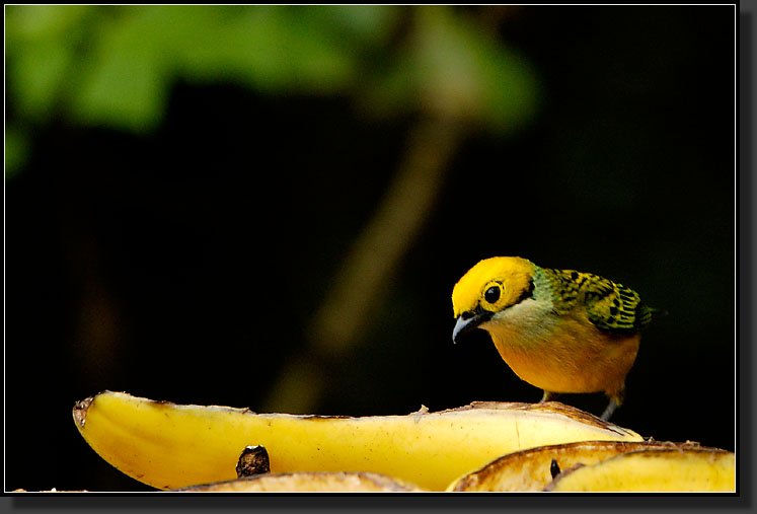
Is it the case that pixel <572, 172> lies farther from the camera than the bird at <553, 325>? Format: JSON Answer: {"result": true}
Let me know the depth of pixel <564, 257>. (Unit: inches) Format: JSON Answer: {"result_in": 24.2}
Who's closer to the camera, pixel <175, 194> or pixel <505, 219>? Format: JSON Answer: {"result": "pixel <505, 219>"}
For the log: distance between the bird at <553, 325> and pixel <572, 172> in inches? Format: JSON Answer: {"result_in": 4.4}
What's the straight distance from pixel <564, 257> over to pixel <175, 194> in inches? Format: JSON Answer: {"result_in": 7.7}
